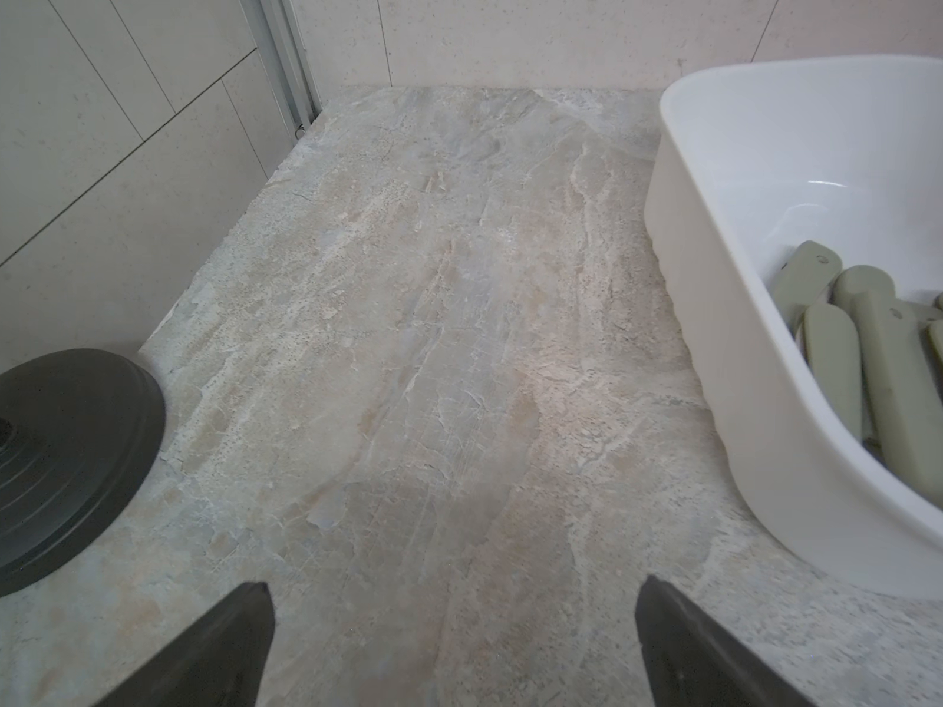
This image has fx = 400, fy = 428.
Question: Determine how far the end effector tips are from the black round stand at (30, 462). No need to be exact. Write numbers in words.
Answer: twenty centimetres

